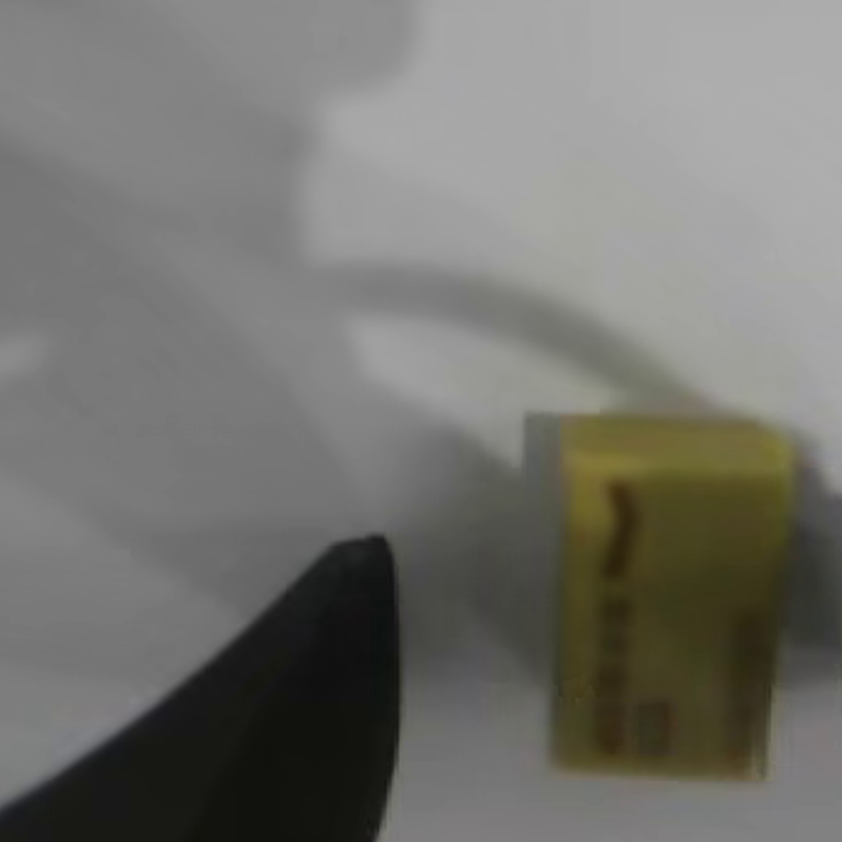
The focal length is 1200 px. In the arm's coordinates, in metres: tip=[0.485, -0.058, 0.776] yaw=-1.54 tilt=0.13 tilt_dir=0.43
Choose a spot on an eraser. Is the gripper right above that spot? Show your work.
Eraser: at (666, 586)
Going straight down, the gripper lands at: (628, 661)
Offset right in the picture ≈ 0.004 m
Offset up in the picture ≈ 0.012 m
Picture right, in the arm's axes = (cos(yaw), sin(yaw)) = (cos(-1.54), sin(-1.54)) = (0.031, -1.000)
Picture up, in the arm's axes = (-sin(yaw), cos(yaw)) = (1.000, 0.031)
Move = offset right * picture right + offset up * picture up = 0.004 * (0.031, -1.000) + 0.012 * (1.000, 0.031) = (0.012, -0.004) m
Goal = tip + move = (0.485, -0.058) + (0.012, -0.004) = (0.497, -0.062) m
Length of the move = sqrt(0.012^2 + (-0.004)^2) = 0.013 m
Lined up (within 0.02 m)? 0.013 < 0.02, so yes
